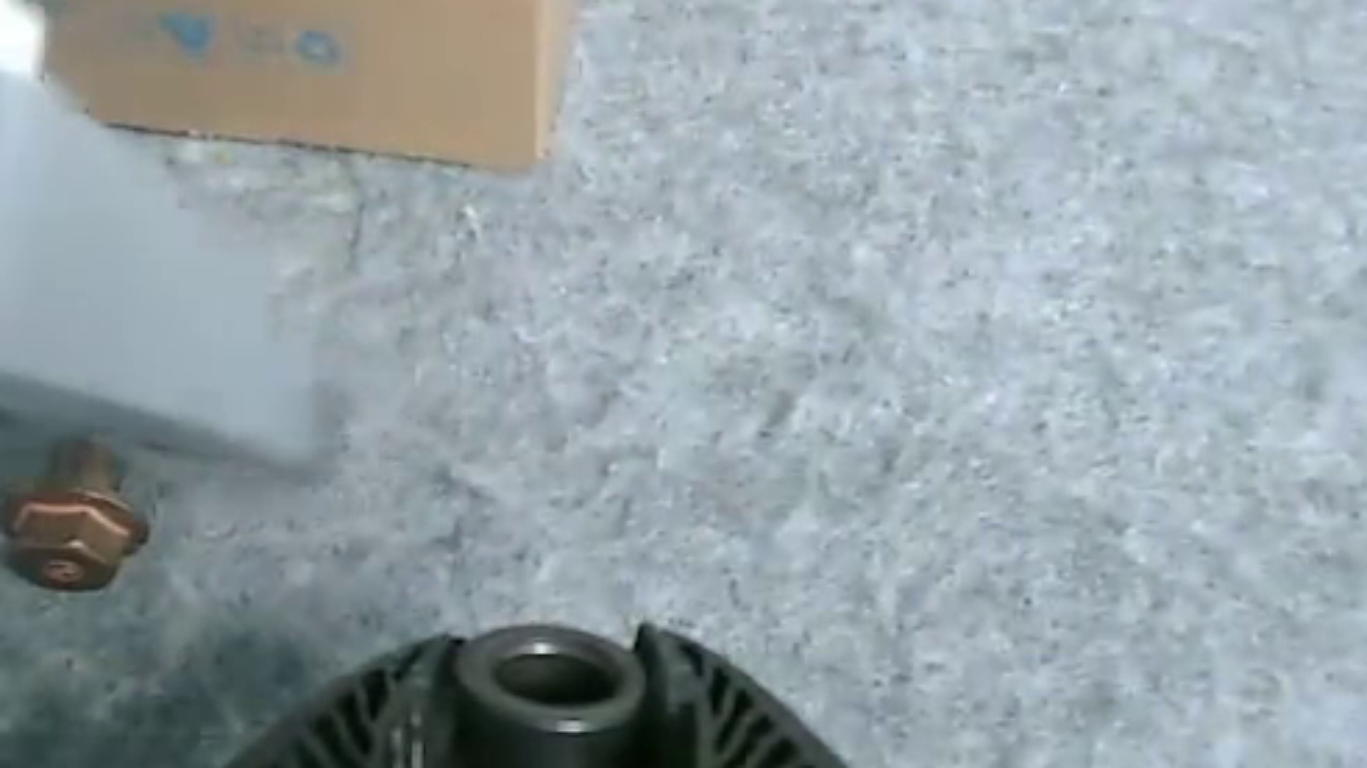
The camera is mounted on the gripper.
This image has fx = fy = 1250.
Input: narrower than 2 inches, the bolt at pixel 68,527? Reply YES or NO.
Output: YES
Input: The bolt at pixel 68,527 — depth? (Unit: inches) Spell it out.
Output: Seven inches
